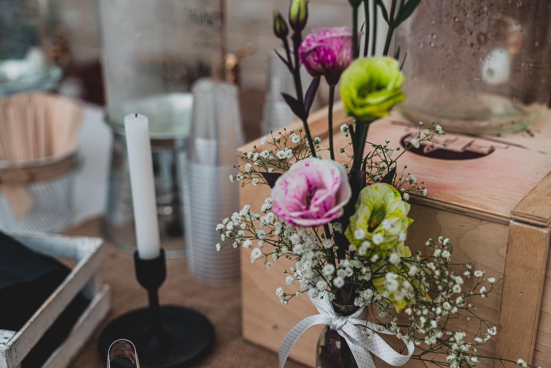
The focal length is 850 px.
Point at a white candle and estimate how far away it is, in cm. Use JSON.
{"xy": [142, 185], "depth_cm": 99.0}
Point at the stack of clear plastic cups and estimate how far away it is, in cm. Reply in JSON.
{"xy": [212, 180], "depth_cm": 117.7}
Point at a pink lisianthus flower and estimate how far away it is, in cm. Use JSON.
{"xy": [311, 192], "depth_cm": 78.9}
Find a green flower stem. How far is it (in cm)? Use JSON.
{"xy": [299, 88], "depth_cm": 79.5}
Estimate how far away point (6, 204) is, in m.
1.318
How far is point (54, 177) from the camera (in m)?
1.337
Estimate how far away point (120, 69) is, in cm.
136.2
